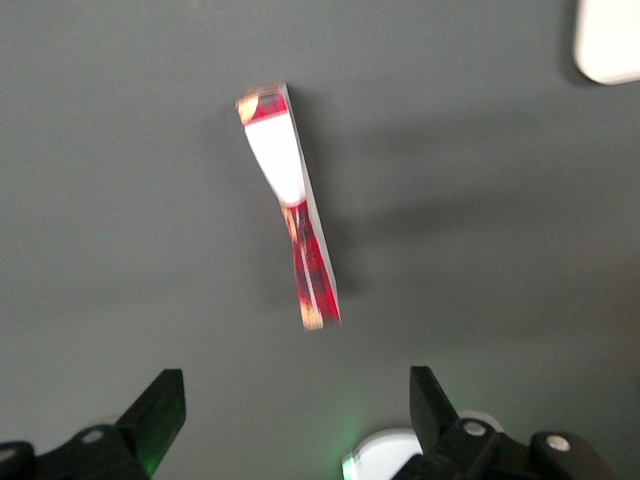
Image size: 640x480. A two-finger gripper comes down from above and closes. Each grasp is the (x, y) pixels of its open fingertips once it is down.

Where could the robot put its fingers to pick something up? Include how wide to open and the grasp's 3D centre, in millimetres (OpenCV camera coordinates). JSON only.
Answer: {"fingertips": [[280, 220], [326, 210]], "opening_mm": 47, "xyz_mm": [-20, -30, 388]}

